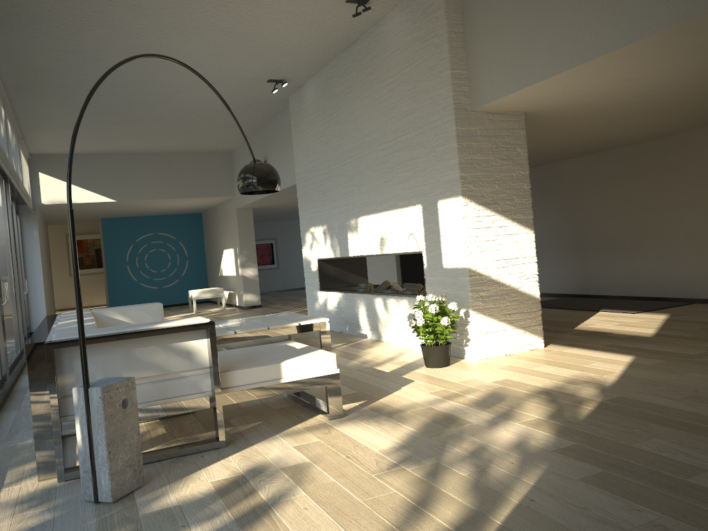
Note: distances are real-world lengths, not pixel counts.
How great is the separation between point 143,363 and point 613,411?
7.83 ft

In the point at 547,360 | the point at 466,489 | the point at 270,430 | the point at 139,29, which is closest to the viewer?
the point at 466,489

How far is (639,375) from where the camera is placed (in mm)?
3854

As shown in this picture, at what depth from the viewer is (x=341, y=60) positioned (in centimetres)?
652

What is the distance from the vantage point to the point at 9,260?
6579 mm

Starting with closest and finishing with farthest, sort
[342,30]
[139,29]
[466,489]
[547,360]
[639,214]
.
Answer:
[466,489] < [547,360] < [139,29] < [342,30] < [639,214]

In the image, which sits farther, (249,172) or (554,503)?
(249,172)

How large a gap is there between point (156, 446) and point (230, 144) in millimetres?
8499

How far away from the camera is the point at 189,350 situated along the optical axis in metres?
3.13

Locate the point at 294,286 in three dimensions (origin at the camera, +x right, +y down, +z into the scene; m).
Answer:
(-1.64, 0.81, 17.04)

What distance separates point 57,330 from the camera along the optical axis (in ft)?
10.7

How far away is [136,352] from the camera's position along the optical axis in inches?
119

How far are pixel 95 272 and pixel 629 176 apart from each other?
14664 mm

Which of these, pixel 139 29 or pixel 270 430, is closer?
pixel 270 430

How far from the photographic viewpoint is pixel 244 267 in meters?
11.9

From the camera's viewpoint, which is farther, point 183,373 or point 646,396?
point 646,396

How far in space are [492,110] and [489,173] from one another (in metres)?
0.50

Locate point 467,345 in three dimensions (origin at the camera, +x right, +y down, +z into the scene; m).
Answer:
(0.89, 0.69, 4.85)

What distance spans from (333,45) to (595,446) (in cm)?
487

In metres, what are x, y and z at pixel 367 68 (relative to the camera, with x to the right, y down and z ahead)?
(0.13, -1.85, 6.00)

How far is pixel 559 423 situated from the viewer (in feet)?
9.90

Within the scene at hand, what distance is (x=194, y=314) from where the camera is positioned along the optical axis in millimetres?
11801

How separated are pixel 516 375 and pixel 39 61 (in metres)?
5.30
